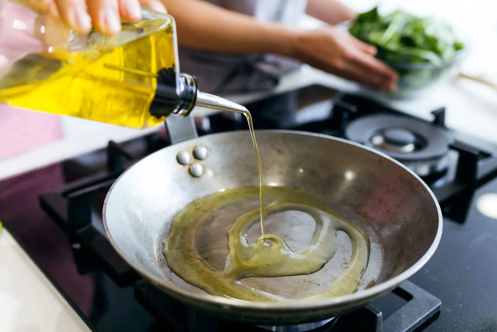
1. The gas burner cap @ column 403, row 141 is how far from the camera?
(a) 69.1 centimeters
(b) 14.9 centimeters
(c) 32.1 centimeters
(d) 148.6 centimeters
a
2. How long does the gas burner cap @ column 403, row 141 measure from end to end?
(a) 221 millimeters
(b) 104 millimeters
b
